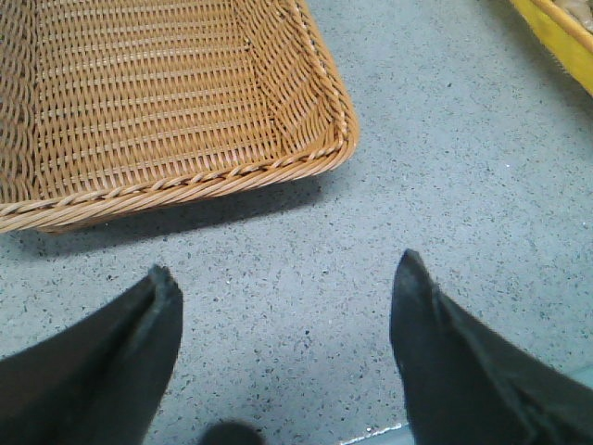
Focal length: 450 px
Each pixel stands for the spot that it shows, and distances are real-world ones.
direct distance the point at (x=77, y=197)–the point at (x=484, y=154) ... 293 mm
the point at (x=77, y=197) depth value ... 236 mm
lens-to-point at (x=214, y=108) distance ... 346 mm
the point at (x=208, y=51) z-depth ... 379 mm
Euclidean distance the point at (x=214, y=108) to the point at (x=283, y=147) ... 62 mm
depth of the point at (x=540, y=412) ... 62 mm
sensor-to-point at (x=283, y=147) distance ... 334 mm
